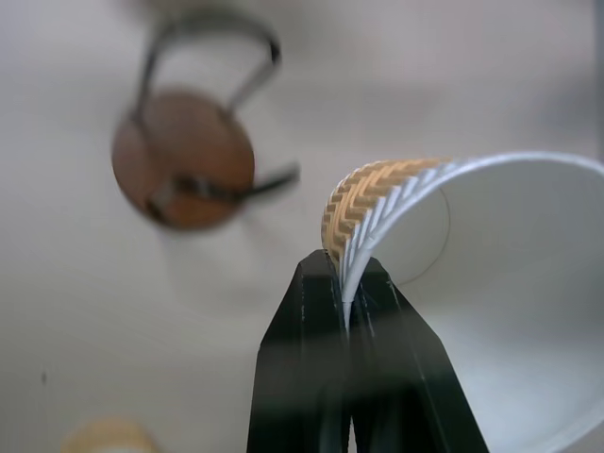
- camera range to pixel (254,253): 12.0 inches
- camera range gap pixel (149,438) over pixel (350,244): 7.4 inches
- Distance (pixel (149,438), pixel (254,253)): 6.0 inches
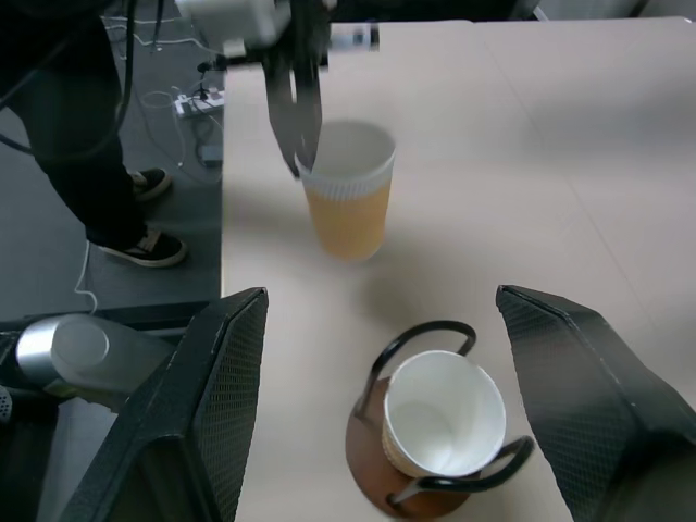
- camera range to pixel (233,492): 2.8 inches
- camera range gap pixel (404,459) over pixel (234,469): 7.0 inches
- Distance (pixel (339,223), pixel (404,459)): 6.5 inches
